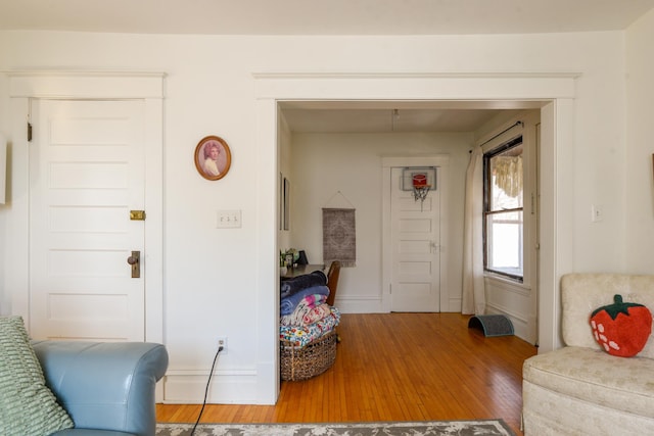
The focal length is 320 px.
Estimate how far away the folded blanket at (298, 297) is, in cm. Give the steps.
Edges: (280, 308), (328, 288)
True size ≈ 40.6 cm
Size in pixels = √((328 - 280)² + (308 - 288)²) = 52 px
Depth = focal length × true size / size in pixels = 320 × 40.6 / 52 = 249.8 cm
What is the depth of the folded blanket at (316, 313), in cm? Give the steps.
Edges: (302, 319), (330, 309)
True size ≈ 24.5 cm
Size in pixels = √((330 - 302)² + (319 - 309)²) = 30 px
Depth = focal length × true size / size in pixels = 320 × 24.5 / 30 = 261.3 cm
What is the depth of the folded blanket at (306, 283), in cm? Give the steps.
Edges: (280, 289), (325, 275)
True size ≈ 38.0 cm
Size in pixels = √((325 - 280)² + (289 - 275)²) = 47 px
Depth = focal length × true size / size in pixels = 320 × 38.0 / 47 = 258.7 cm
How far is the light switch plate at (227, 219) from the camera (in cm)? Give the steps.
Edges: (216, 219), (241, 219)
True size ≈ 17.5 cm
Size in pixels = 241 - 216 = 25 px
Depth = focal length × true size / size in pixels = 320 × 17.5 / 25 = 224.0 cm
